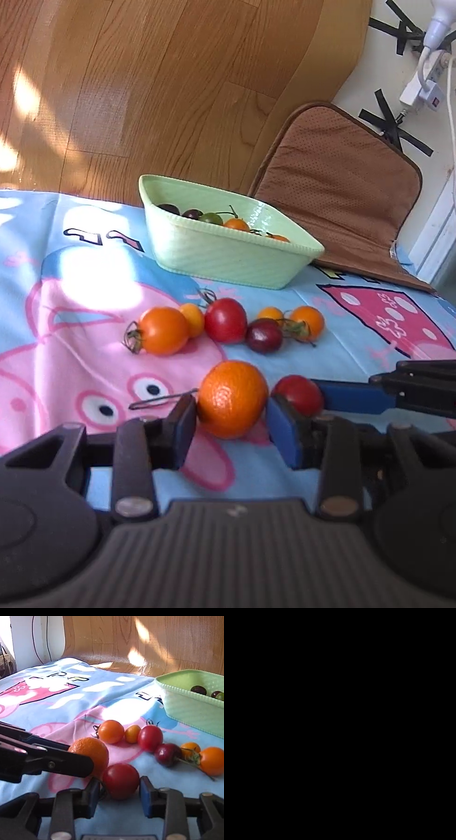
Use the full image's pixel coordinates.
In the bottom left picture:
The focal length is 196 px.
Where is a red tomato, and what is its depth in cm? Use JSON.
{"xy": [120, 781], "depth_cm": 13.9}
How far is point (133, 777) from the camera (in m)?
0.14
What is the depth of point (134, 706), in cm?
31.7
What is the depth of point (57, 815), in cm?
7.2
